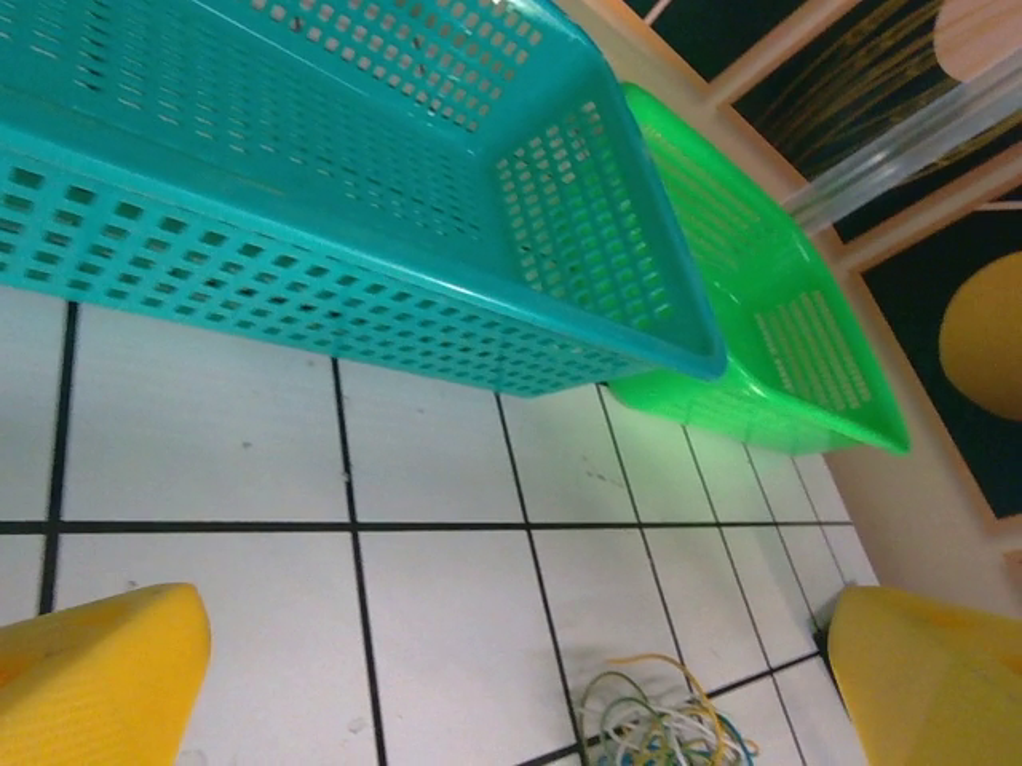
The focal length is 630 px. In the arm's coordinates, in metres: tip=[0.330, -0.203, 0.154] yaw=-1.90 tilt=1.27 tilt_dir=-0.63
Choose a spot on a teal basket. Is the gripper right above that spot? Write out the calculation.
Teal basket: at (406, 184)
Going straight down, the gripper lands at: (163, 745)
Offset right in the picture ≈ 0.035 m
Offset up in the picture ≈ 0.296 m
Picture right, in the arm's axes = (cos(yaw), sin(yaw)) = (cos(-1.90), sin(-1.90)) = (-0.323, -0.946)
Picture up, in the arm's axes = (-sin(yaw), cos(yaw)) = (0.946, -0.323)
Move = offset right × picture right + offset up × picture up = 0.035 × (-0.323, -0.946) + 0.296 × (0.946, -0.323) = (0.269, -0.129) m
New position = tip + move = (0.330, -0.203) + (0.269, -0.129) = (0.599, -0.332) m
Length of the move = √(0.269² + (-0.129)²) = 0.298 m
Lined up (within 0.02 m)? 0.298 ≥ 0.02, so no
